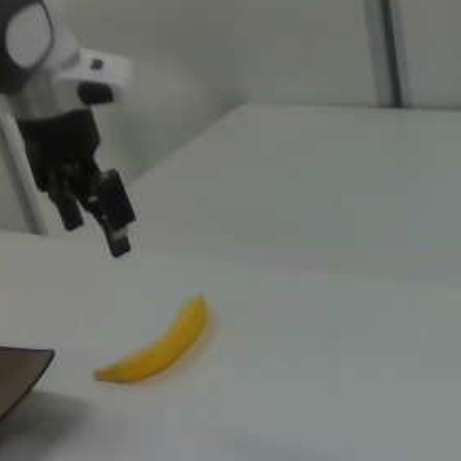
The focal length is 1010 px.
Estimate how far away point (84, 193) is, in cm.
105.9
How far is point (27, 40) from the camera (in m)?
0.885
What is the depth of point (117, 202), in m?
1.040
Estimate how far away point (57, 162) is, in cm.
102.3
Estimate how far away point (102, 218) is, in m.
1.058
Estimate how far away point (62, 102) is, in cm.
98.0
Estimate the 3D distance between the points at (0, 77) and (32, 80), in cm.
9.3
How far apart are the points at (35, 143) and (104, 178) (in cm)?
7.4
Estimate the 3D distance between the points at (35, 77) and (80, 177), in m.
0.117
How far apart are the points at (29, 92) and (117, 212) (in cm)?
15.5
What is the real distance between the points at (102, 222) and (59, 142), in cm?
9.4
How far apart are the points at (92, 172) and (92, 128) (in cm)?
4.4
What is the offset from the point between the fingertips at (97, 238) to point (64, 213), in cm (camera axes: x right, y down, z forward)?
-3.9, -2.9, 0.8
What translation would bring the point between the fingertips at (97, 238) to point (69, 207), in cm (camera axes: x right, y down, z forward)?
-3.4, -3.6, 0.9
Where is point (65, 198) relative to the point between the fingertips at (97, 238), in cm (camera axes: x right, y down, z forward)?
-3.6, -4.5, 0.3
